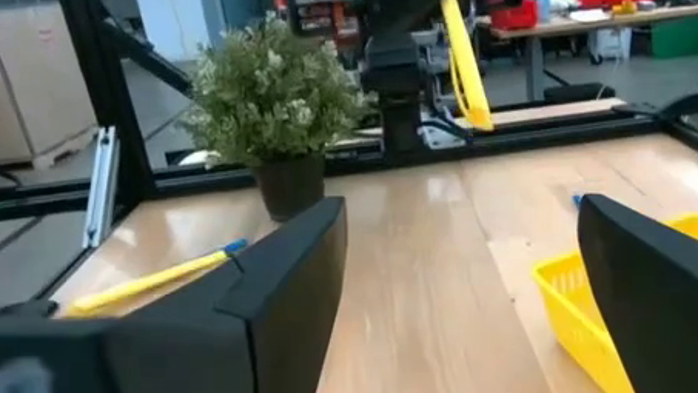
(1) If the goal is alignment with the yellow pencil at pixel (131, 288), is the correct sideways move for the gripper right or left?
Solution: left
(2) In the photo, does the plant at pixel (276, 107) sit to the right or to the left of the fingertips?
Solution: left
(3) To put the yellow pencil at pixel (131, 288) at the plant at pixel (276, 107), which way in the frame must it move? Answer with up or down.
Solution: up
